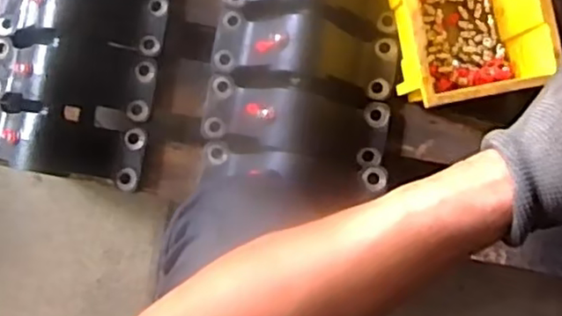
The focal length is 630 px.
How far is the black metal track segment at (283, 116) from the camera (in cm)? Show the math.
Endpoints: (204, 112), (385, 138)
Real span ≈ 21.3 cm
Apparent span = √((385 − 204)² + (138 − 112)²) = 183 px
Depth = focal length × real span / apparent span = 630 × 21.3 / 183 = 73.3 cm
